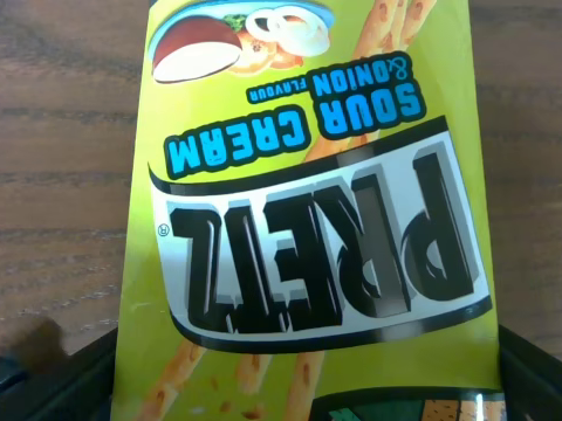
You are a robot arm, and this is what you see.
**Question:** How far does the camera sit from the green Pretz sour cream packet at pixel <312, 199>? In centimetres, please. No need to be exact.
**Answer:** The depth is 7 centimetres.

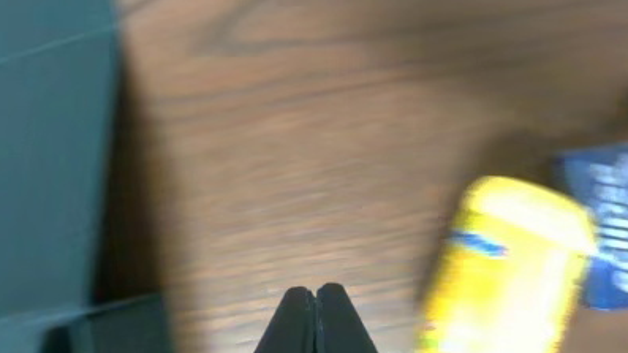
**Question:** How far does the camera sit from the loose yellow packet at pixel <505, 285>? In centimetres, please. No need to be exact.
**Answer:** The depth is 22 centimetres.

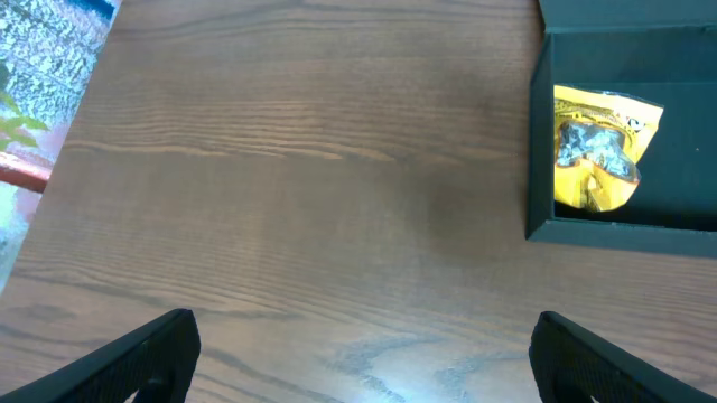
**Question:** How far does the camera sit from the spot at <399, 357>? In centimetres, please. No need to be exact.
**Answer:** The depth is 35 centimetres.

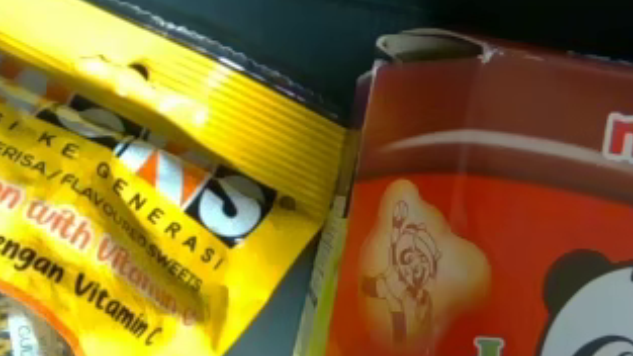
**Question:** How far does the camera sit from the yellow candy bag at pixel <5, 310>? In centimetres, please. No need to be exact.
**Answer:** The depth is 12 centimetres.

